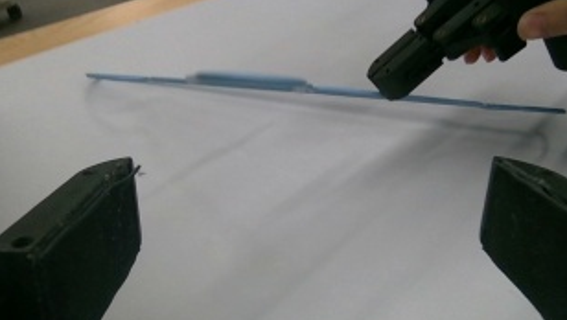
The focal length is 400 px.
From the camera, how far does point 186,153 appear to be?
30.1 cm

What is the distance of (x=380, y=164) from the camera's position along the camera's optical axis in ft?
1.00

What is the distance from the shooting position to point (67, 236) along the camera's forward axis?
0.210 feet

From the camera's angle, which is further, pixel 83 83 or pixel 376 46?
pixel 376 46

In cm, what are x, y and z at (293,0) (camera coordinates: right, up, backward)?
(1.2, 19.6, -48.8)

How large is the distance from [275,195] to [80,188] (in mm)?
206

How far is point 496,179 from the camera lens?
0.09 m

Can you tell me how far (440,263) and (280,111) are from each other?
172mm

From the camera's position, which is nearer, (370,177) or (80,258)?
(80,258)

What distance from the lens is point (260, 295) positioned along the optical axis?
22.8cm

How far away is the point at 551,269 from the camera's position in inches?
3.03

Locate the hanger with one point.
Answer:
(247, 80)

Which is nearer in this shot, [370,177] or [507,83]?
[370,177]

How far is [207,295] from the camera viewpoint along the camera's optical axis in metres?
0.23

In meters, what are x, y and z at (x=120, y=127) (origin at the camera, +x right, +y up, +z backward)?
(-0.132, 0.026, -0.316)

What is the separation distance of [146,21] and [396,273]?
0.37 metres

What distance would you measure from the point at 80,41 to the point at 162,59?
0.321 ft

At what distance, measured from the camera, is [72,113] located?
0.33 meters
